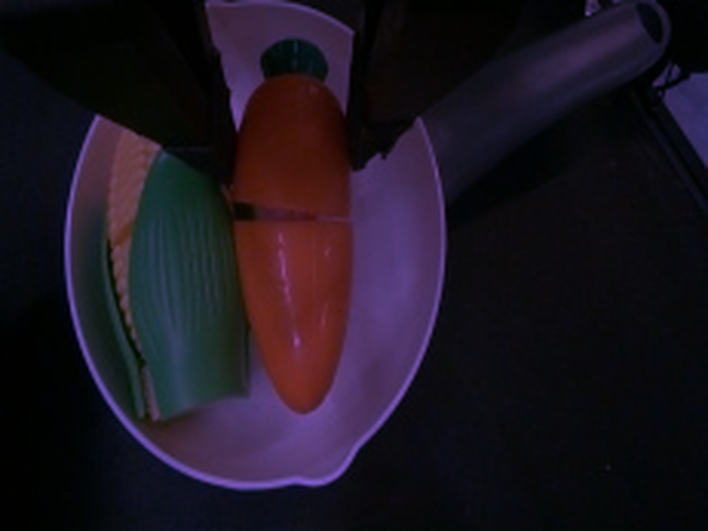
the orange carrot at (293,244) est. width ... 3.1 cm
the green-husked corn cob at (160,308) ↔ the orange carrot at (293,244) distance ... 4.2 cm
